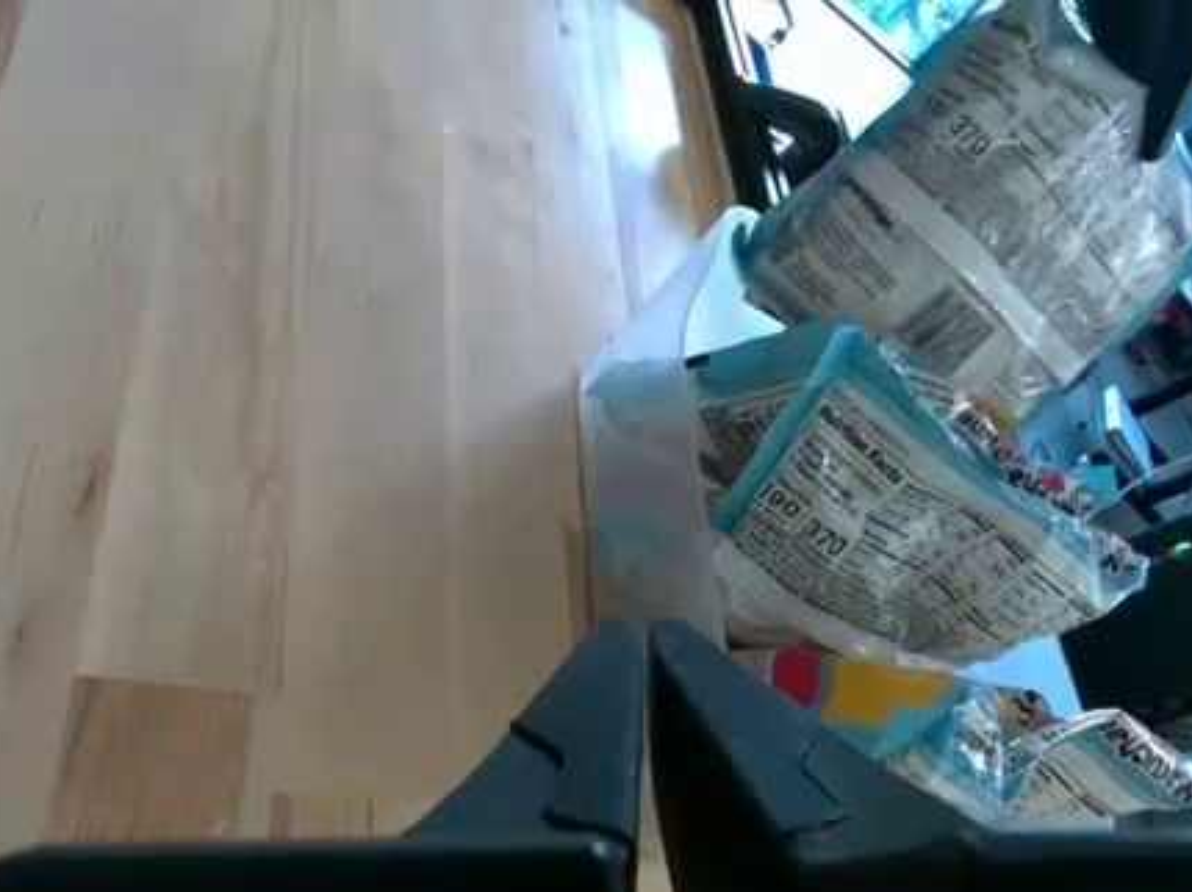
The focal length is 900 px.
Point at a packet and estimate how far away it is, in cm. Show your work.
Location: (988, 234)
Edge pixels: (876, 122), (1102, 348)
Span in the image = √((1102 - 876)² + (348 - 122)²) = 320 px
Actual span ≈ 9.7 cm
Depth = focal length × actual span / span in the image = 900 × 9.7 / 320 = 27.3 cm
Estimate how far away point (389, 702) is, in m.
0.23
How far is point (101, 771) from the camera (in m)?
0.18
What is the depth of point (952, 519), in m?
0.25
